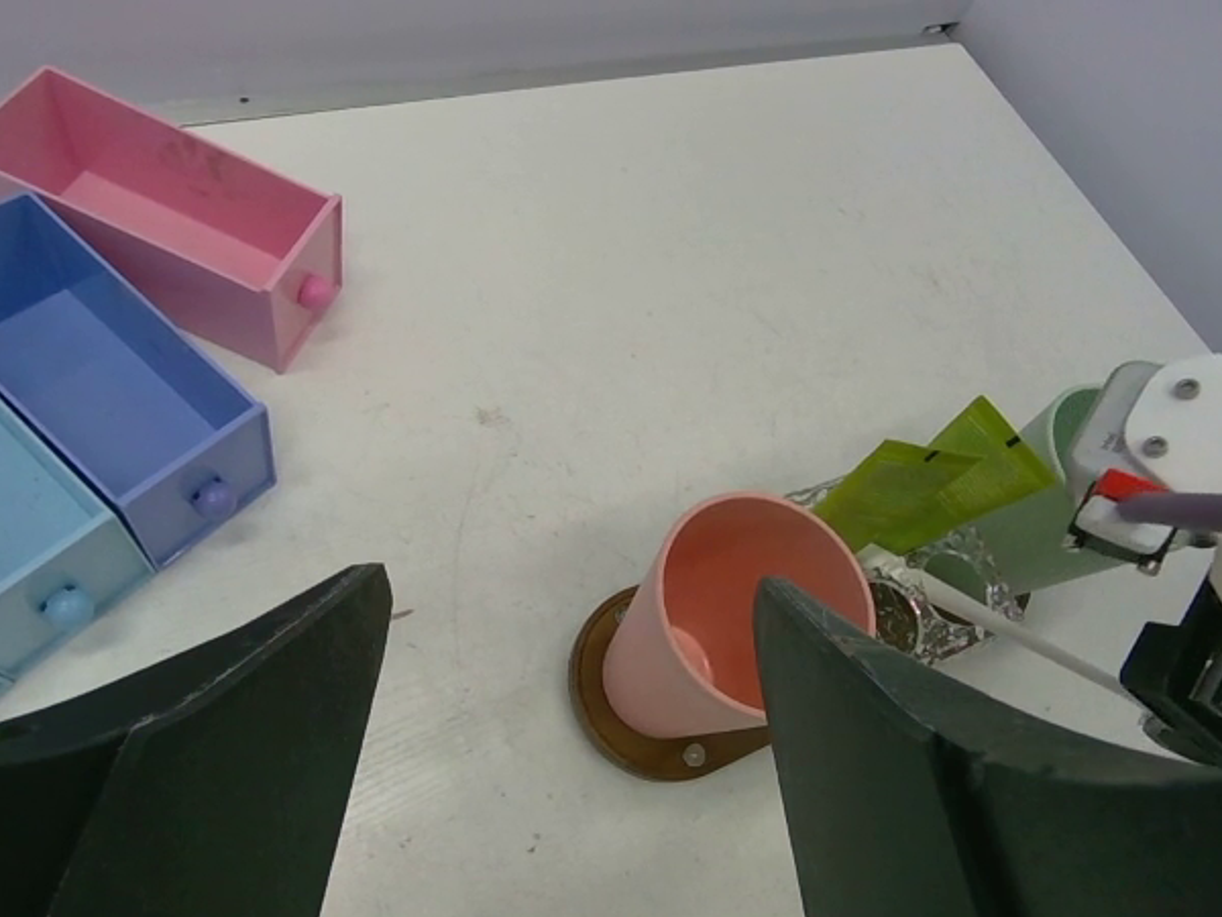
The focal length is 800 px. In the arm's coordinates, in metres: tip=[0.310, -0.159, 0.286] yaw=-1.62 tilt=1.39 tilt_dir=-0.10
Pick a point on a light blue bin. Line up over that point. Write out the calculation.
Light blue bin: pixel (43, 559)
Going straight down, the gripper lands at: (442, 792)
Error right in the picture ~ -0.168 m
Error up in the picture ~ 0.066 m
Picture right, in the arm's axes = (cos(yaw), sin(yaw)) = (cos(-1.62), sin(-1.62)) = (-0.049, -0.999)
Picture up, in the arm's axes = (-sin(yaw), cos(yaw)) = (0.999, -0.049)
Move = error right * picture right + error up * picture up = -0.168 * (-0.049, -0.999) + 0.066 * (0.999, -0.049) = (0.074, 0.165) m
New position = tip + move = (0.310, -0.159) + (0.074, 0.165) = (0.384, 0.006) m
Distance to move = sqrt(0.074**2 + 0.165**2) = 0.181 m
Lined up before the move (within 0.02 m)? 0.181 >= 0.02, so no
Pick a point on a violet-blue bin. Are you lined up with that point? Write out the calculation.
Violet-blue bin: pixel (161, 433)
Going straight down, the gripper lands at: (442, 792)
Error right in the picture ~ -0.165 m
Error up in the picture ~ 0.168 m
Picture right, in the arm's axes = (cos(yaw), sin(yaw)) = (cos(-1.62), sin(-1.62)) = (-0.049, -0.999)
Picture up, in the arm's axes = (-sin(yaw), cos(yaw)) = (0.999, -0.049)
Move = error right * picture right + error up * picture up = -0.165 * (-0.049, -0.999) + 0.168 * (0.999, -0.049) = (0.176, 0.157) m
New position = tip + move = (0.310, -0.159) + (0.176, 0.157) = (0.486, -0.002) m
Distance to move = sqrt(0.176**2 + 0.157**2) = 0.236 m
Lined up (within 0.02 m)? 0.236 >= 0.02, so no
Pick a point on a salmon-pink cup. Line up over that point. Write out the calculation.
Salmon-pink cup: pixel (660, 653)
Going straight down, the gripper lands at: (442, 792)
Error right in the picture ~ 0.062 m
Error up in the picture ~ 0.033 m
Picture right, in the arm's axes = (cos(yaw), sin(yaw)) = (cos(-1.62), sin(-1.62)) = (-0.049, -0.999)
Picture up, in the arm's axes = (-sin(yaw), cos(yaw)) = (0.999, -0.049)
Move = error right * picture right + error up * picture up = 0.062 * (-0.049, -0.999) + 0.033 * (0.999, -0.049) = (0.030, -0.064) m
New position = tip + move = (0.310, -0.159) + (0.030, -0.064) = (0.340, -0.223) m
Distance to move = sqrt(0.030**2 + (-0.064)**2) = 0.071 m
Lined up before the move (within 0.02 m)? 0.071 >= 0.02, so no
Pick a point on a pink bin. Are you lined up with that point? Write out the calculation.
Pink bin: pixel (225, 243)
Going straight down, the gripper lands at: (442, 792)
Error right in the picture ~ -0.161 m
Error up in the picture ~ 0.293 m
Picture right, in the arm's axes = (cos(yaw), sin(yaw)) = (cos(-1.62), sin(-1.62)) = (-0.049, -0.999)
Picture up, in the arm's axes = (-sin(yaw), cos(yaw)) = (0.999, -0.049)
Move = error right * picture right + error up * picture up = -0.161 * (-0.049, -0.999) + 0.293 * (0.999, -0.049) = (0.301, 0.146) m
New position = tip + move = (0.310, -0.159) + (0.301, 0.146) = (0.611, -0.013) m
Distance to move = sqrt(0.301**2 + 0.146**2) = 0.335 m
Lined up (within 0.02 m)? 0.335 >= 0.02, so no
